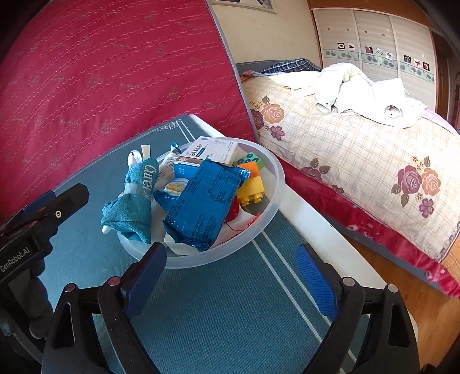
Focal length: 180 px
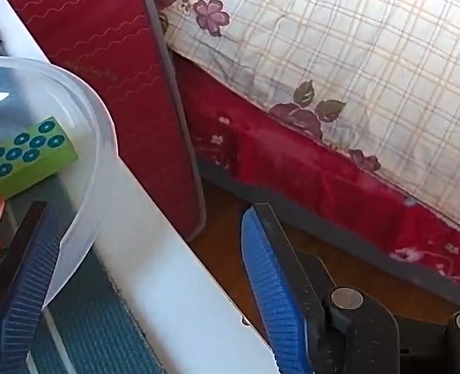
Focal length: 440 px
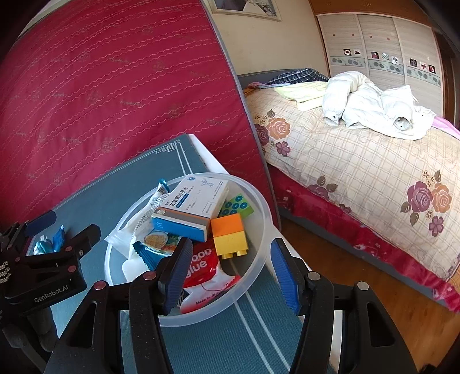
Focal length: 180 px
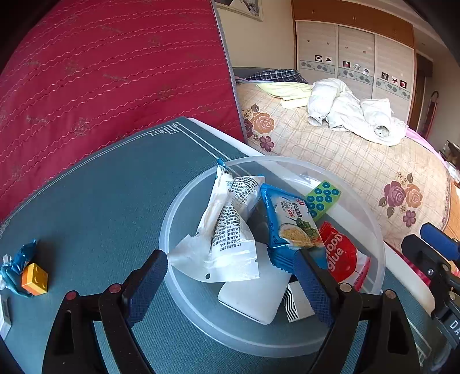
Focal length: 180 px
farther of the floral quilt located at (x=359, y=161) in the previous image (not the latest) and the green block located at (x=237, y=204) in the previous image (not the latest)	The floral quilt.
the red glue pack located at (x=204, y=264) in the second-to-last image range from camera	16.8 centimeters.
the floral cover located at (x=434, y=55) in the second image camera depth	69.0 centimeters.
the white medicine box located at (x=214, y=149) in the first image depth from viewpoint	23.3 centimeters.
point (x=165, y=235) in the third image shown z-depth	18.2 centimeters.
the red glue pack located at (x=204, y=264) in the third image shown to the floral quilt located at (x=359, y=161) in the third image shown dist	74.6 centimeters.
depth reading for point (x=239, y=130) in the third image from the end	94.0 centimeters.
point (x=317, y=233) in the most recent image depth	13.5 centimeters.
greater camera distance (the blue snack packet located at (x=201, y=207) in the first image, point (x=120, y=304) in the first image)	The blue snack packet located at (x=201, y=207) in the first image.
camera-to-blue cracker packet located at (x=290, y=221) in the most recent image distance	14.3 centimeters.
